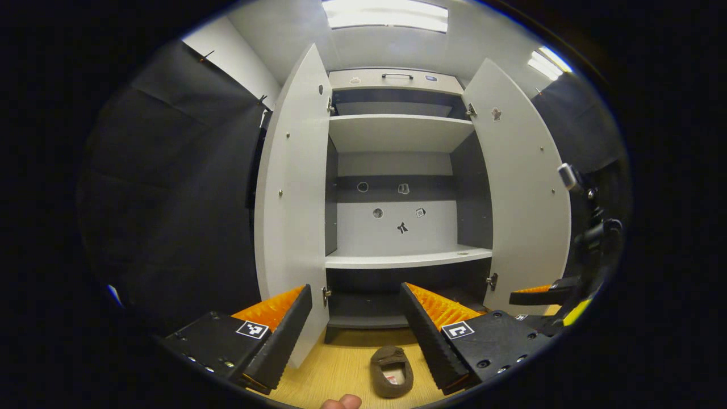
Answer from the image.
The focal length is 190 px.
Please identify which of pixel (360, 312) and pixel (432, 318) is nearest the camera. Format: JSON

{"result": "pixel (432, 318)"}

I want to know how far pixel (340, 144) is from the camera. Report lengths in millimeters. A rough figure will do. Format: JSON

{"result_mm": 644}

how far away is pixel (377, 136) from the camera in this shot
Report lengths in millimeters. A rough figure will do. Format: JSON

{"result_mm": 588}

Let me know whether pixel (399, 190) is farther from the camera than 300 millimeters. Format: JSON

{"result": true}

